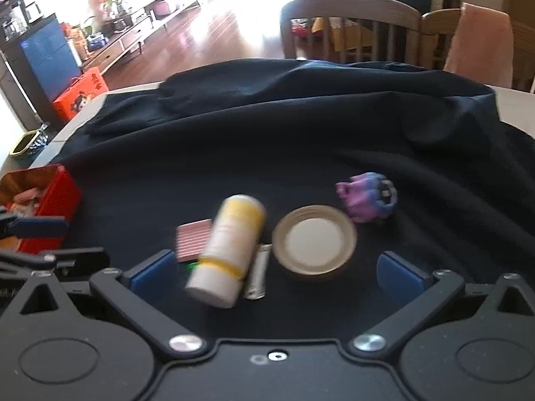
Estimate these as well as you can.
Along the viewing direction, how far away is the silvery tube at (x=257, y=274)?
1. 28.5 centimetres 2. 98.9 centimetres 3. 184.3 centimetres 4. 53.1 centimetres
1.
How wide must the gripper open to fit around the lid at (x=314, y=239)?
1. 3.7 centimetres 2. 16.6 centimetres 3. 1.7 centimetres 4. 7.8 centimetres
4.
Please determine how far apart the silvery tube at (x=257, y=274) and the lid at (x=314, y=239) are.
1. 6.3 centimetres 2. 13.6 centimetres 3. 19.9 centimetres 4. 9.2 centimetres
1.
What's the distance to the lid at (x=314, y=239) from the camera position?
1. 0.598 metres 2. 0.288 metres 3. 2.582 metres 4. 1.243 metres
2.
